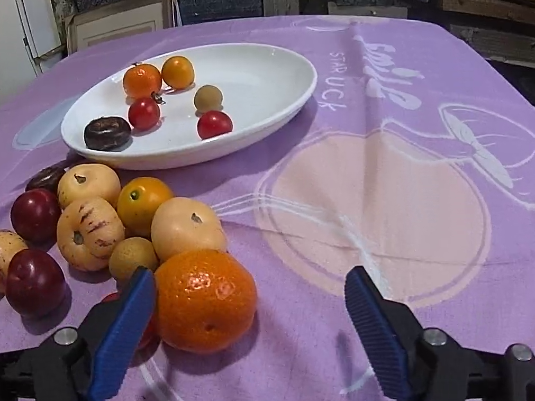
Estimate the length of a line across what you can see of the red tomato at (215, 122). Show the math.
Actual size: about 2.7 cm
Edge pixels: (197, 128), (230, 118)
Size in the image = sqrt((230 - 197)^2 + (128 - 118)^2) = 34 px
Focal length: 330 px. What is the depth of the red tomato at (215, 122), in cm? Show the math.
Depth = focal length * actual size / size in the image = 330 * 2.7 / 34 = 26.2 cm
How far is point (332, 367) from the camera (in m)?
0.12
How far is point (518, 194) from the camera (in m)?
0.18
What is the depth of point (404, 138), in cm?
24.7
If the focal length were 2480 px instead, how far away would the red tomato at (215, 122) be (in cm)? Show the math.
Depth = focal length * actual size / size in the image = 2480 * 2.7 / 34 = 196.9 cm
